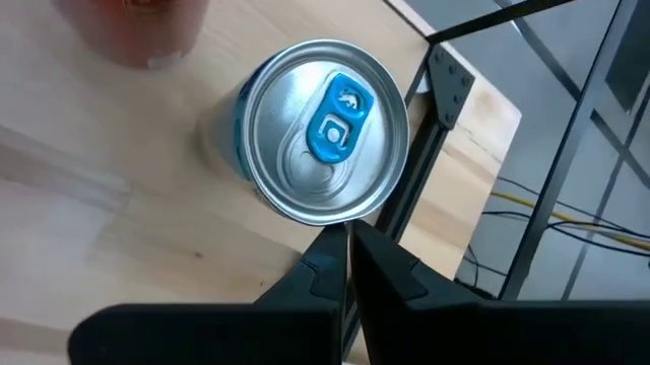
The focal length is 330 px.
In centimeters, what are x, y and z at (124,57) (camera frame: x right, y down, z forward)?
(-10.3, -6.4, 16.9)

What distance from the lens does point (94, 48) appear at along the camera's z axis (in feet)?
0.58

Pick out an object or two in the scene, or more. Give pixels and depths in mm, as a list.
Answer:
- blue-tabbed can [324, 142]: 113 mm

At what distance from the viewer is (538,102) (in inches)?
68.03

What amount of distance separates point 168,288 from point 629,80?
280.5cm

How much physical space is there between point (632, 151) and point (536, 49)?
116.8 cm

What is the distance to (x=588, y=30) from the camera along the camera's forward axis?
183.7 cm

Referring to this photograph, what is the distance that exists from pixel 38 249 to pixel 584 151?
96.80 inches

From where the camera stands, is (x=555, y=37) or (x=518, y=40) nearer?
(x=518, y=40)

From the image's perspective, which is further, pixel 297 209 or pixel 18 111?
pixel 18 111

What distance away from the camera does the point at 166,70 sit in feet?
0.64

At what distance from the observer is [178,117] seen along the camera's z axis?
19.9cm

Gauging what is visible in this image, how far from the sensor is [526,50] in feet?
5.40

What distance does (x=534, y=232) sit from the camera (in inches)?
5.48

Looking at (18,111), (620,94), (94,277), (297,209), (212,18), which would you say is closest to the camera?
(297,209)

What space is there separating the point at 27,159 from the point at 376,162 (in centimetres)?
22.2

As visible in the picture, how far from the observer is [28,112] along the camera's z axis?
16.9 cm

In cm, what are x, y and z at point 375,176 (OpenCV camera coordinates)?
(1.9, -0.1, 12.5)
